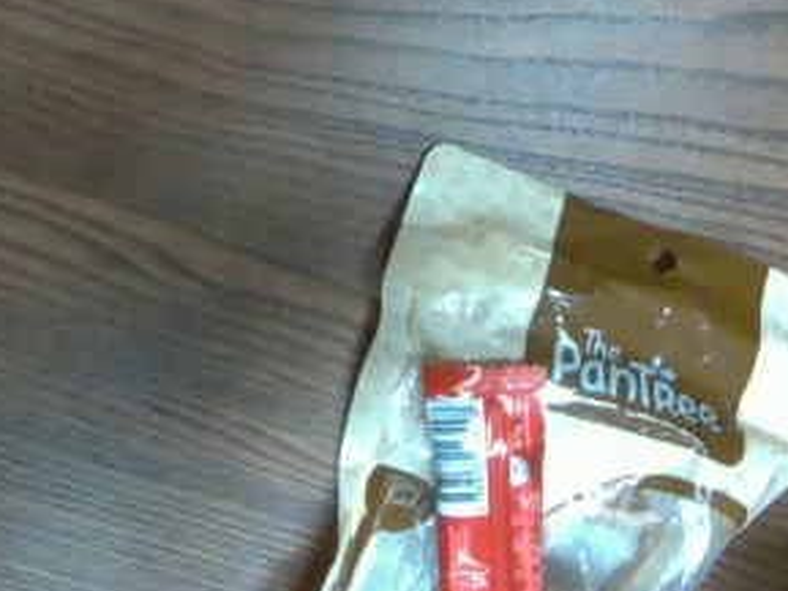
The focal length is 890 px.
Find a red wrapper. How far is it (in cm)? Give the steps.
Position in the image: (481, 396)
Opposite edges: (440, 531), (541, 531)
Size in the image = 541 - 440 = 101 px
True size ~ 2.8 cm
Distance = focal length * true size / size in the image = 890 * 2.8 / 101 = 24.7 cm
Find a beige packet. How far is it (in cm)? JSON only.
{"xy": [699, 349], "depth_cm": 25.8}
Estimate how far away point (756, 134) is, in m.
0.269
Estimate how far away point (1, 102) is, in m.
0.255
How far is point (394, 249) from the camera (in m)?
0.263
